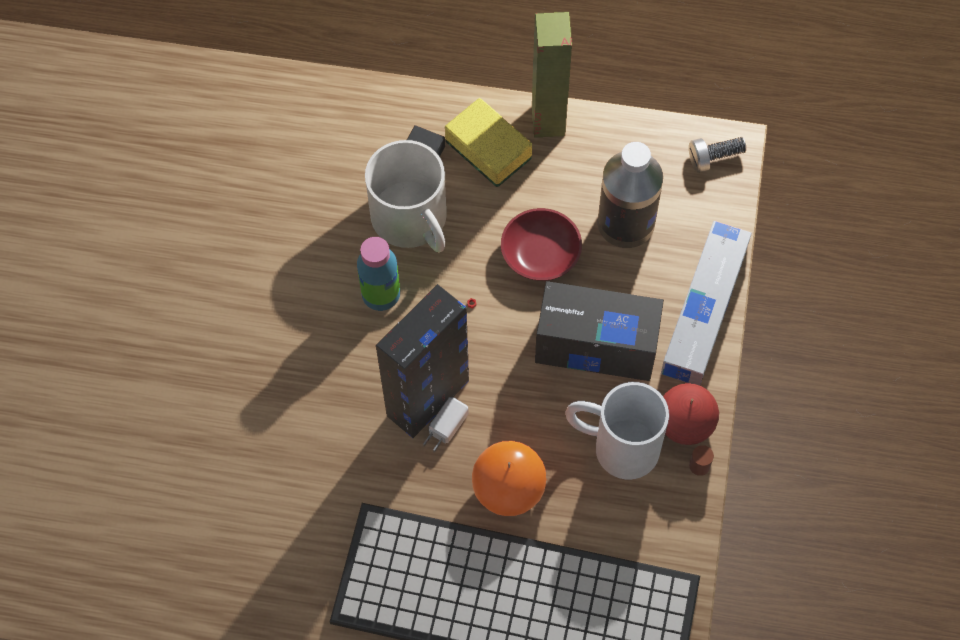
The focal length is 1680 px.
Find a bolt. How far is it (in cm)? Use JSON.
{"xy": [713, 151], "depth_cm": 191.4}
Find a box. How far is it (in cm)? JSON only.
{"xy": [551, 73], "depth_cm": 183.4}
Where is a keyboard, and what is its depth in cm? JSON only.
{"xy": [500, 586], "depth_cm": 171.1}
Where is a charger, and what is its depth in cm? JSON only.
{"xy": [447, 421], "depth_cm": 178.2}
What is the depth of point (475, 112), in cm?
193.0
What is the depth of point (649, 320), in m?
1.77
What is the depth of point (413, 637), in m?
1.69
